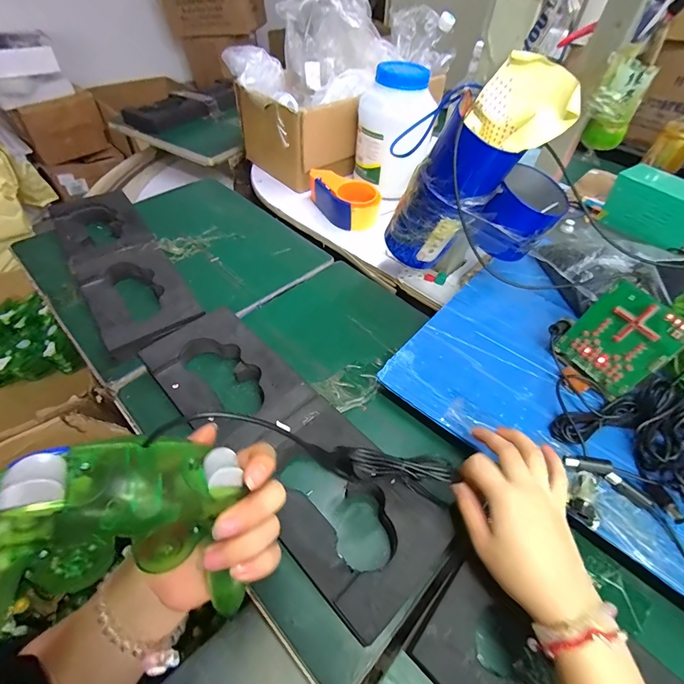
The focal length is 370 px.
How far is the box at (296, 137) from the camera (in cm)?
78.9
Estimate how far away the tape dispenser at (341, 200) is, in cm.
71.0
